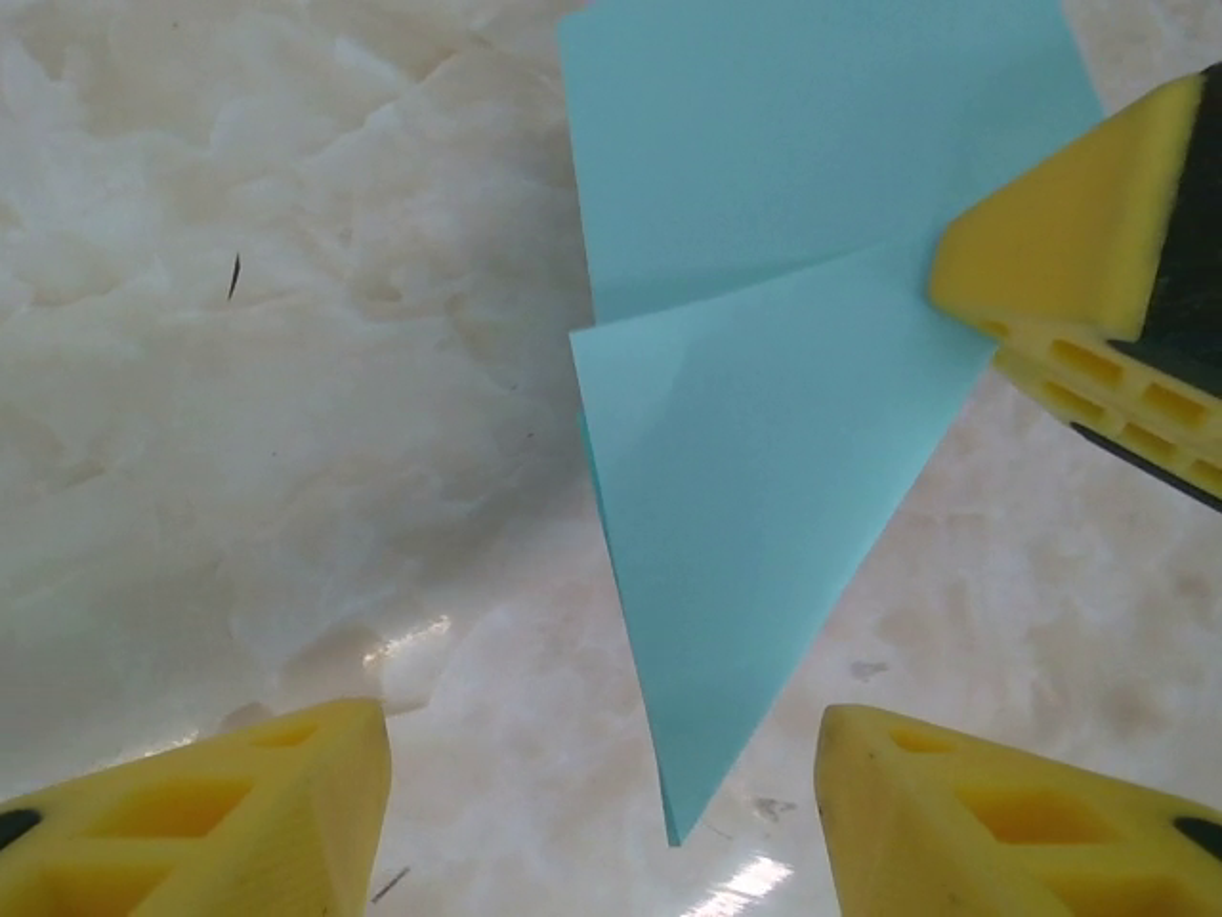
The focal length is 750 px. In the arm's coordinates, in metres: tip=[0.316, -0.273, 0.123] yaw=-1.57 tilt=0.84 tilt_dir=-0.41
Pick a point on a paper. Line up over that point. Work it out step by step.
Paper: pixel (778, 153)
Where the gripper would land: (429, 714)
Gap right in the image ≈ 0.031 m
Gap up in the image ≈ 0.096 m
Image right, in the arm's axes = (cos(yaw), sin(yaw)) = (cos(-1.57), sin(-1.57)) = (0.001, -1.000)
Image up, in the arm's axes = (-sin(yaw), cos(yaw)) = (1.000, 0.001)
Move = gap right * image right + gap up * image up = 0.031 * (0.001, -1.000) + 0.096 * (1.000, 0.001) = (0.096, -0.031) m
Target = tip + move = (0.316, -0.273) + (0.096, -0.031) = (0.412, -0.304) m
Distance to move = sqrt(0.096^2 + (-0.031)^2) = 0.101 m
Lined up before the move (within 0.02 m)? 0.101 >= 0.02, so no
